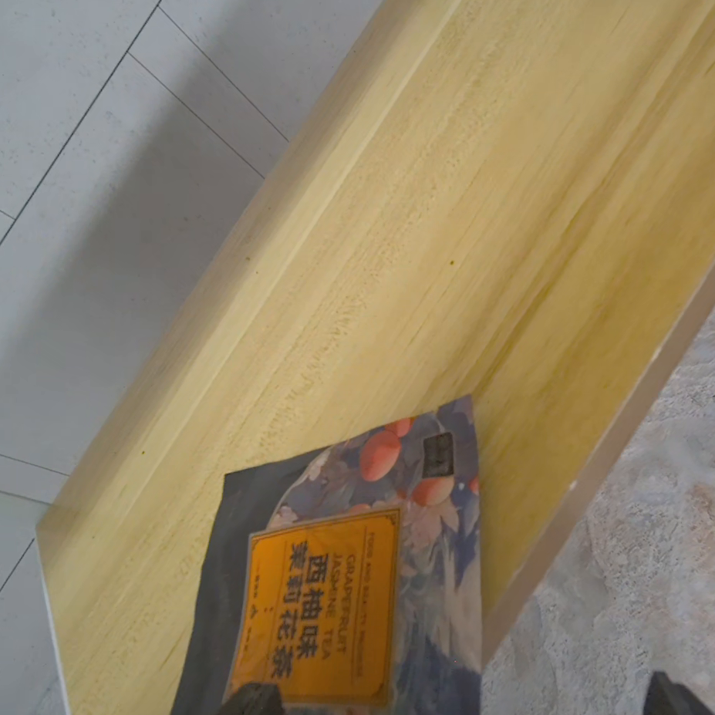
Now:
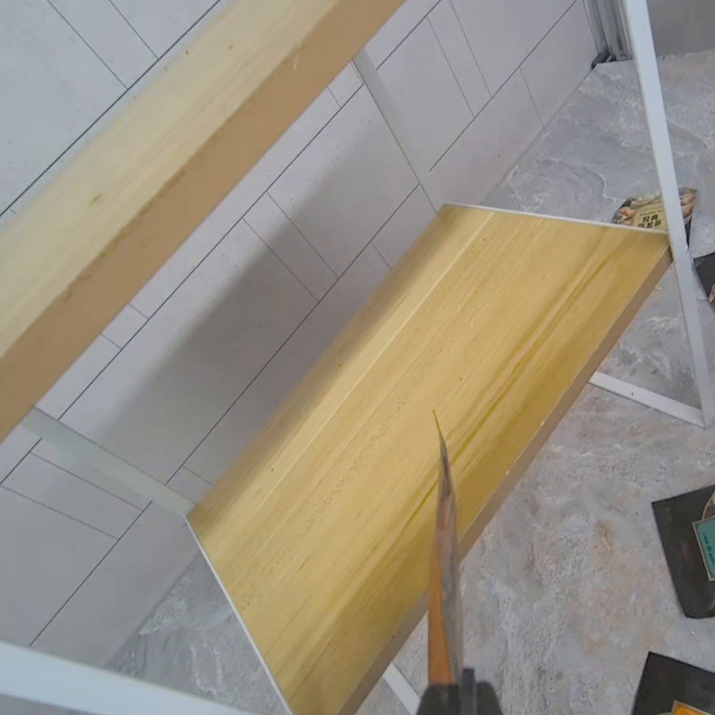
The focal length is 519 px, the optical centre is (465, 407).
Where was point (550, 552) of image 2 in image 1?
[617, 535]
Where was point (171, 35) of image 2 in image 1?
out of view
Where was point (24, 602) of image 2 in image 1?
out of view
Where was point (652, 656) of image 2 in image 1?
out of view
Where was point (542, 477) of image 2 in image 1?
hidden
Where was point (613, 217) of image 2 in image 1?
out of view
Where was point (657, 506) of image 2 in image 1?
out of view
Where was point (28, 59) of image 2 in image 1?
out of view
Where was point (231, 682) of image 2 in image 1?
hidden
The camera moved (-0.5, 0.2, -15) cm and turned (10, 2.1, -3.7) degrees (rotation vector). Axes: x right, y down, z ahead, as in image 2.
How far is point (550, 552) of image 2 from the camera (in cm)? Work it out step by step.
Same point in image 1: (617, 535)
Lens distortion: small, but non-square pixels can throw off triangulation
Depth by eye ≈ 38.4 cm
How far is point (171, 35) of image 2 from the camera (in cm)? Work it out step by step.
Same point in image 1: out of view, so can't triangulate
Depth by eye ≈ 45.8 cm
